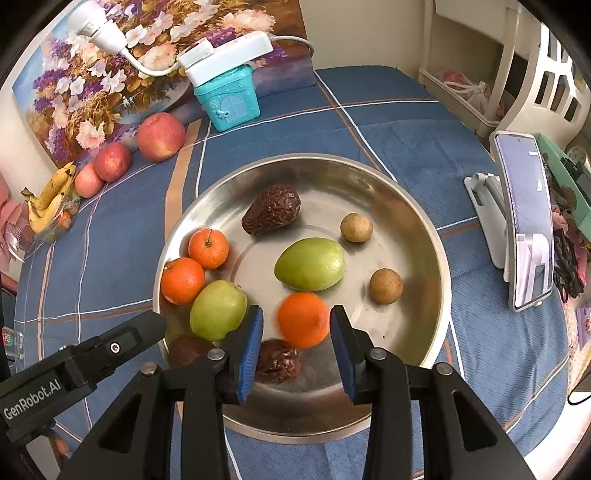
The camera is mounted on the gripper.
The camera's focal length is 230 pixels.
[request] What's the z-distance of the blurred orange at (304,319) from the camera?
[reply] approx. 14.2 cm
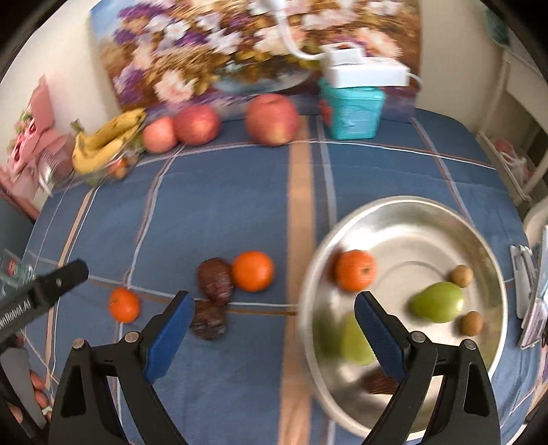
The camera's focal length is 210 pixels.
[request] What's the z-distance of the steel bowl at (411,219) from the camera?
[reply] approx. 18.4 cm
